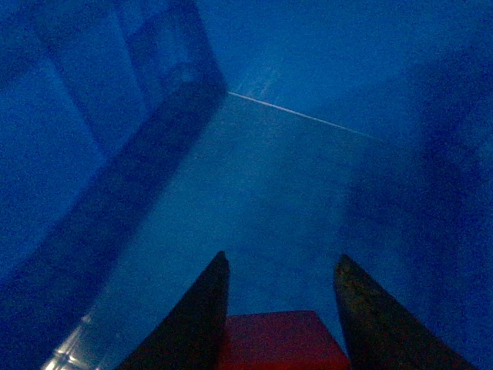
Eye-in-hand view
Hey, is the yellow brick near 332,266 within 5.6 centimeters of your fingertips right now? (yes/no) No yellow brick in this image
